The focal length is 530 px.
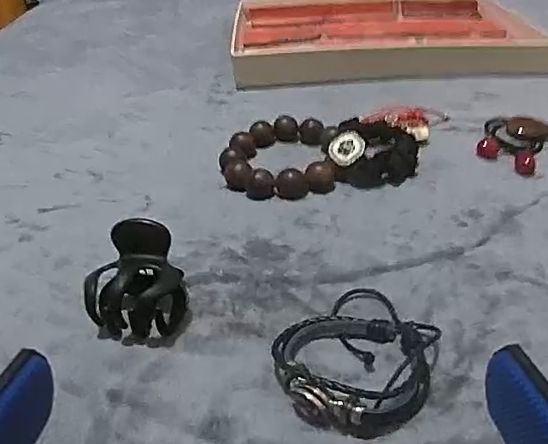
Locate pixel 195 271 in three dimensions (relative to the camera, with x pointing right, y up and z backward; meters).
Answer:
(-0.043, -0.027, -0.285)

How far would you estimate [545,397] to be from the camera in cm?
8.9

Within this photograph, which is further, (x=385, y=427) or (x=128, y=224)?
(x=128, y=224)

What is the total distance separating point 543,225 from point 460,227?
0.053 meters

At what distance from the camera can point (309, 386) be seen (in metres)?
0.205

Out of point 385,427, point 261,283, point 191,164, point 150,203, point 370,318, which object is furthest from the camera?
point 191,164

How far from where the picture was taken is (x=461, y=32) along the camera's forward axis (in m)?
0.589

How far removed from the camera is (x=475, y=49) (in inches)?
17.98

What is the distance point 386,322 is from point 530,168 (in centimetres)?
16.9

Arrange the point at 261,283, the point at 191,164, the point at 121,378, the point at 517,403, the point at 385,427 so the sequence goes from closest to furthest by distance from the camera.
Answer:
1. the point at 517,403
2. the point at 385,427
3. the point at 121,378
4. the point at 261,283
5. the point at 191,164

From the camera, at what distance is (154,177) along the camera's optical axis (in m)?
0.365

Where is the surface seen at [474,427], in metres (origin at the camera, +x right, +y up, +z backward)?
(0.080, -0.083, -0.189)

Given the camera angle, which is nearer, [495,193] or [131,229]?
[131,229]

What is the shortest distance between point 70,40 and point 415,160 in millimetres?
555

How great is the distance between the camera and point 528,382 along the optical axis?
0.311 feet

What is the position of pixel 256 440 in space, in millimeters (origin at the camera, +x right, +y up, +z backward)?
(-7, -87, -198)

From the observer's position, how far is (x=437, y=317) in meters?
0.242

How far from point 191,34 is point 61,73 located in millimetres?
178

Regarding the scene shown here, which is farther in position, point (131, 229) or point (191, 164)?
point (191, 164)

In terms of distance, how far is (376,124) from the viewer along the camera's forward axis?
1.178ft

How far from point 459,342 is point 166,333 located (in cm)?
13.7

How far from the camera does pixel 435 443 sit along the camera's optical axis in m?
0.187

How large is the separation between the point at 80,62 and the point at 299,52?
0.955 feet
